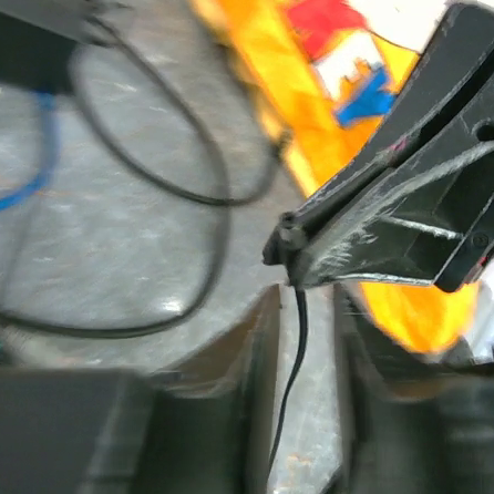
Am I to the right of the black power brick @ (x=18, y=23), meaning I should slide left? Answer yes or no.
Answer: yes
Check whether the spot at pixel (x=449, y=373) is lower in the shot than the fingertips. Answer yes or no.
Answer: yes
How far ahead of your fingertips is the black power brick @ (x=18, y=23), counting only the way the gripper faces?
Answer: roughly 17.1 centimeters
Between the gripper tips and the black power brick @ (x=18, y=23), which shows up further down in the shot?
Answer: the gripper tips
